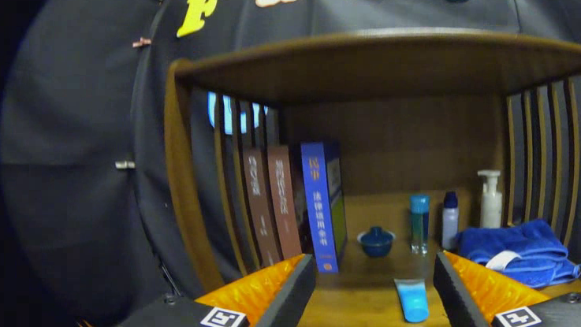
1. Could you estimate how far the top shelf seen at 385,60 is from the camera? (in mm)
Approximately 257 millimeters.
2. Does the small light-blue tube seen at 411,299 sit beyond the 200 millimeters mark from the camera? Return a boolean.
True
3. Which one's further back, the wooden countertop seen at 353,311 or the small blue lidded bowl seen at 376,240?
The small blue lidded bowl.
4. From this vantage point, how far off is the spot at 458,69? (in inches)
Approximately 10.5 inches.
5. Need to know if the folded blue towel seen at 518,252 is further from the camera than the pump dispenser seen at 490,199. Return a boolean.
False
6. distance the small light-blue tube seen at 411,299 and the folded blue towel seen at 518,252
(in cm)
Approximately 17.4 centimeters.
